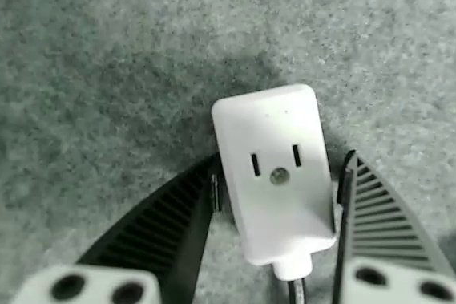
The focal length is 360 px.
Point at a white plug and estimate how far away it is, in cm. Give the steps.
Location: (268, 131)
Endpoints: (260, 91), (298, 277)
Size in the image = √((298 − 260)² + (277 − 91)²) = 190 px
Real size ≈ 5.4 cm
Distance from the camera = focal length × real size ÷ size in the image = 360 × 5.4 ÷ 190 = 10.2 cm
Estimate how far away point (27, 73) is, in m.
0.109
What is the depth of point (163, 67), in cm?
11.2
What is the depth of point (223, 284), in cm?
11.4
